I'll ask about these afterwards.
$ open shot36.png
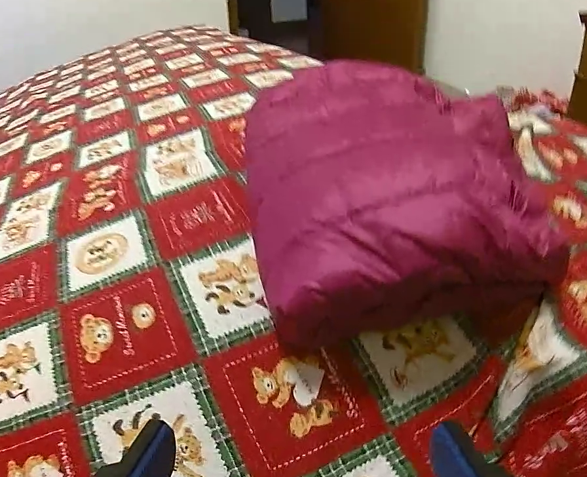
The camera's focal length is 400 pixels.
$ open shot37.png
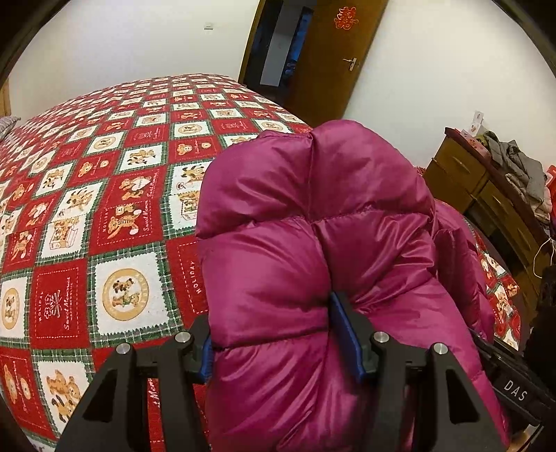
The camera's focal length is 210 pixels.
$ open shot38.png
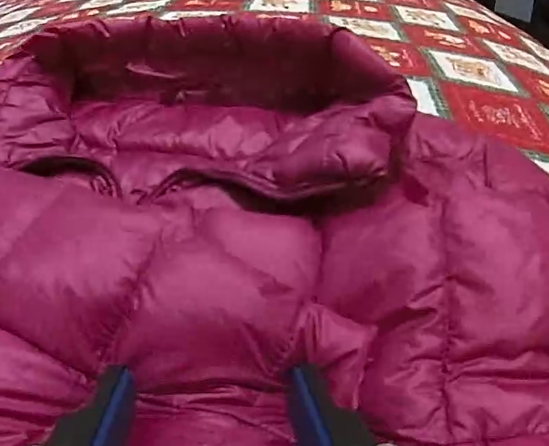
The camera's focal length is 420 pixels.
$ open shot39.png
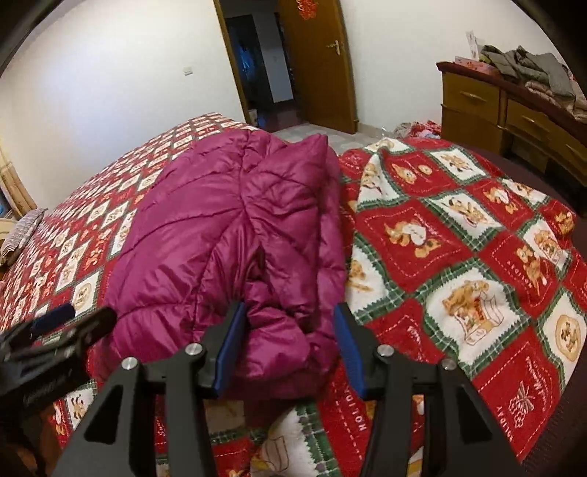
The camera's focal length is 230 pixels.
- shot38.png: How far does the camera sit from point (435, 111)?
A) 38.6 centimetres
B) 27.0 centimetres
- B)
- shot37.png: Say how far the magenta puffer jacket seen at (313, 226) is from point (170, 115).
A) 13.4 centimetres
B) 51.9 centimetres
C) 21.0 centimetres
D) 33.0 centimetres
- B)
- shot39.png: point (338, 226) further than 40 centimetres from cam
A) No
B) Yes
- A)
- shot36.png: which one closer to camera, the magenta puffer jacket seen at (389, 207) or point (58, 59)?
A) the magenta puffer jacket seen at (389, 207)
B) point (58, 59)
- A)
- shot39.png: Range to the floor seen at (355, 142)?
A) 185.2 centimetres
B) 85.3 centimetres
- A)
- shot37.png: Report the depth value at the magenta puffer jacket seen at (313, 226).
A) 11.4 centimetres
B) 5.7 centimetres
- A)
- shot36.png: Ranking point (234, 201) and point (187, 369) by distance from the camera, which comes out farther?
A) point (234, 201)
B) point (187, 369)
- A)
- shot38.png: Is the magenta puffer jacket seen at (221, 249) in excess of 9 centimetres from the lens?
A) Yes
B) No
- A)
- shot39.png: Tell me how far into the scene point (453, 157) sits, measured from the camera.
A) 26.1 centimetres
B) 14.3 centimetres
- A)
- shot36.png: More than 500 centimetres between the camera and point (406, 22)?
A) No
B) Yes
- A)
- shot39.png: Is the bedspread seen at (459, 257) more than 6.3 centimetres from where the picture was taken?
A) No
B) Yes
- B)
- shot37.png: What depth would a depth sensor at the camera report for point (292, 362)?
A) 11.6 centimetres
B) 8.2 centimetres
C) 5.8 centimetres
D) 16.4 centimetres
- B)
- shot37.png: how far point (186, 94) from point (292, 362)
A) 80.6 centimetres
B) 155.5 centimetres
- A)
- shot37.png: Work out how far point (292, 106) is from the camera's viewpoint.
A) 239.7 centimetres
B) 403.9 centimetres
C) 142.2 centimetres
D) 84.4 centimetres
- A)
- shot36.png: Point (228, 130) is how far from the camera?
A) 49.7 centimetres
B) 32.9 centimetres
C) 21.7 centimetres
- A)
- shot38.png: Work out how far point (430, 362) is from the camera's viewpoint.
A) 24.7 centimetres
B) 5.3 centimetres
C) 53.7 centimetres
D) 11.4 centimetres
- D)
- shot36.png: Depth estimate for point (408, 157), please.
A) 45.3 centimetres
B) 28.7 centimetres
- B)
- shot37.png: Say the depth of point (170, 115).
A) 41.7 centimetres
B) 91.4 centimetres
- A)
